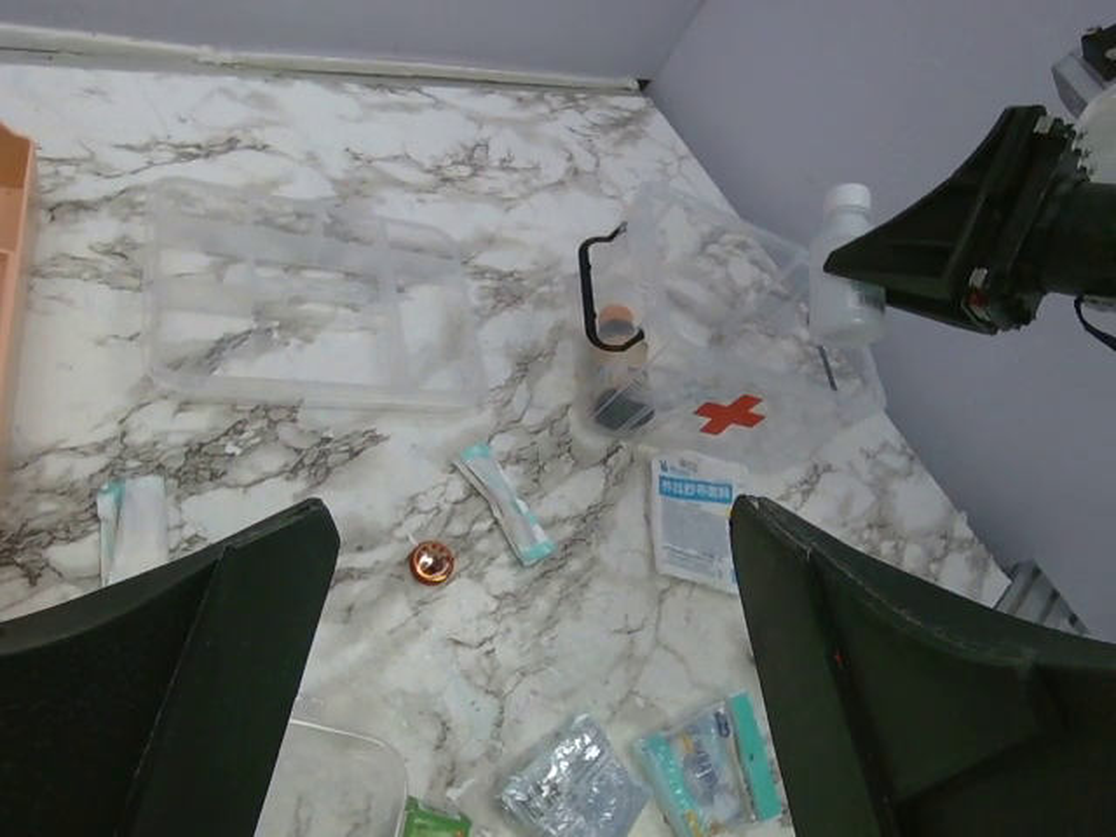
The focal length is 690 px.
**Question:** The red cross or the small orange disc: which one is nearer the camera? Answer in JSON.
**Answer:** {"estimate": "small orange disc"}

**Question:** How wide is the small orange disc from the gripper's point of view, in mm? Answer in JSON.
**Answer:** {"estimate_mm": 27}

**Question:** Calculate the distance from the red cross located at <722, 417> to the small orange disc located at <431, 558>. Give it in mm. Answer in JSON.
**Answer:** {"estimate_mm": 239}

